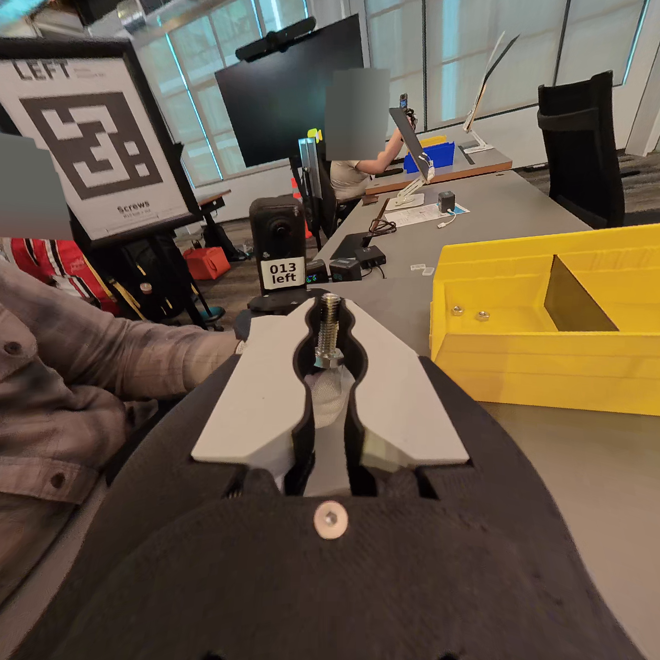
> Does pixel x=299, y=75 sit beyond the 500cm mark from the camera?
no
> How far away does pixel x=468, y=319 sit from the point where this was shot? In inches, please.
16.3in
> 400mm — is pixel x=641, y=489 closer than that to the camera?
yes
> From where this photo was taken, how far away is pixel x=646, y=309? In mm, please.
353mm
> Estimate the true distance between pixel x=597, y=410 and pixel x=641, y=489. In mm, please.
71mm
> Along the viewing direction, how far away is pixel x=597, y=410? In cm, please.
26.0cm
